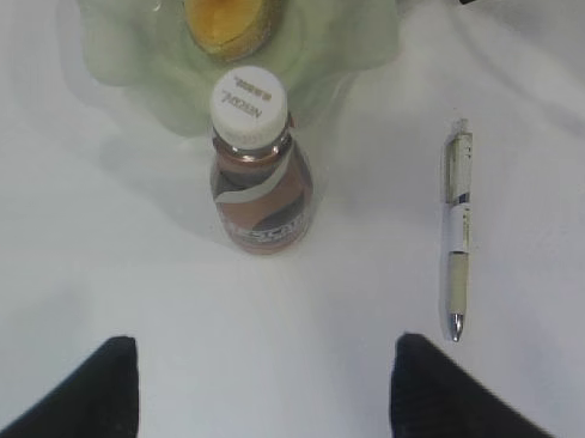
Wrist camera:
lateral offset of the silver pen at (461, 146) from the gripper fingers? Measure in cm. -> 13.5 to the right
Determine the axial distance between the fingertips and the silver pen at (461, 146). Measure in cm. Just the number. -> 28.6
